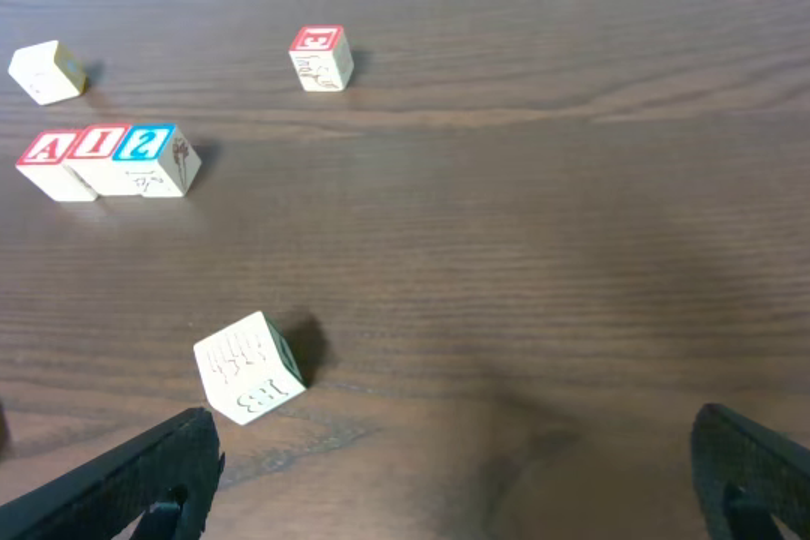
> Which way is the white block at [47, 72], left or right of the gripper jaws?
left
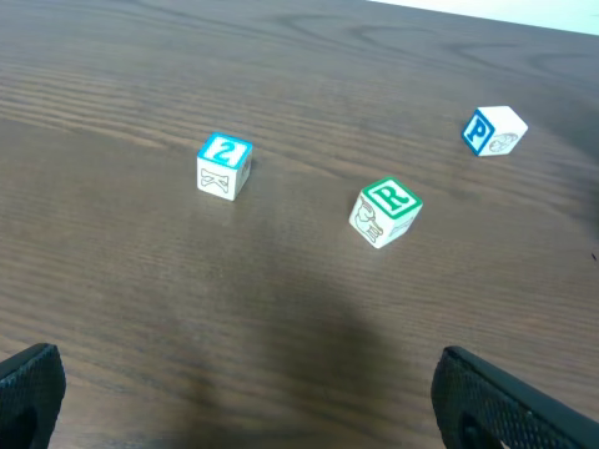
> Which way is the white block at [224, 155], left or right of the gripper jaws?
left
